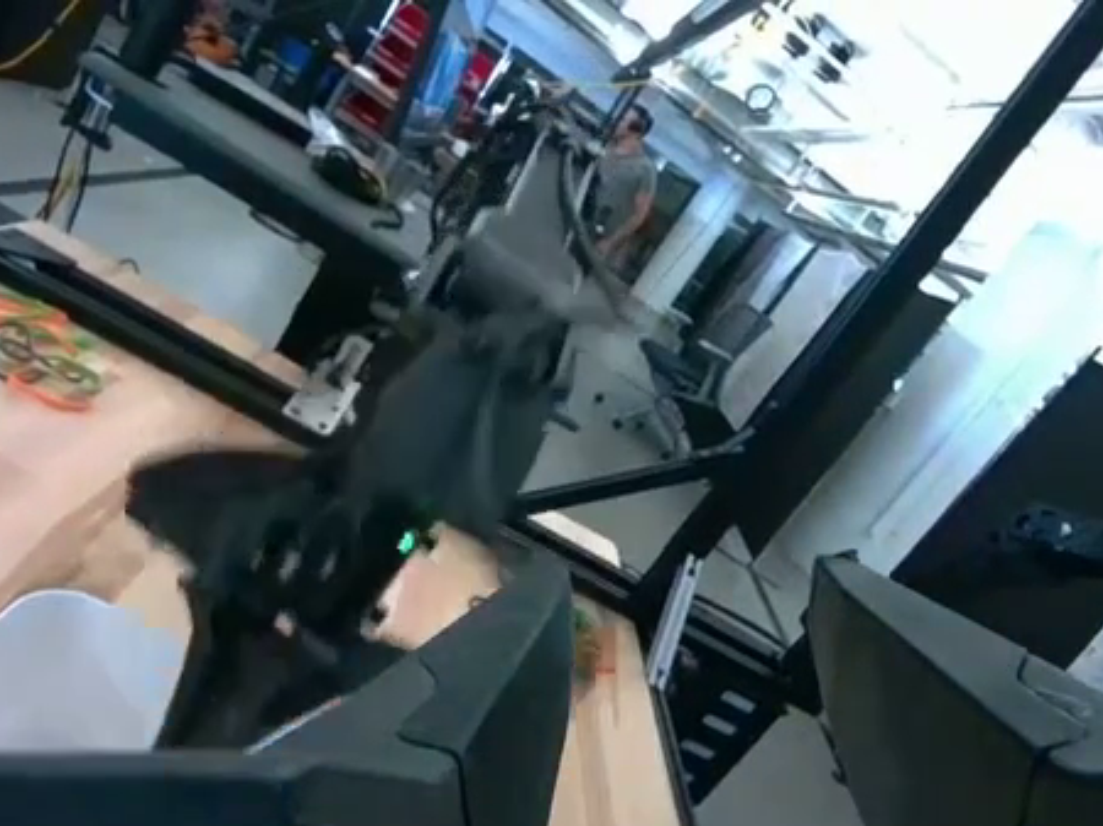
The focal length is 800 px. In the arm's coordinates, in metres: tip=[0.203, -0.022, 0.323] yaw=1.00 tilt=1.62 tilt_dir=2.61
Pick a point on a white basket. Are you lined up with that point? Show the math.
White basket: at (57, 682)
Spot straight below the gripper: below the image
Offset right in the image: about -0.139 m
Offset up in the image: about 0.234 m
Image right, in the arm's axes = (cos(yaw), sin(yaw)) = (cos(1.00), sin(1.00)) = (0.540, 0.841)
Image up, in the arm's axes = (-sin(yaw), cos(yaw)) = (-0.841, 0.540)
Move = offset right * image right + offset up * image up = -0.139 * (0.540, 0.841) + 0.234 * (-0.841, 0.540) = (-0.272, 0.009) m
Target = tip + move = (0.203, -0.022) + (-0.272, 0.009) = (-0.069, -0.013) m
Length of the move = sqrt((-0.272)^2 + 0.009^2) = 0.272 m
Lined up (within 0.02 m)? 0.272 >= 0.02, so no
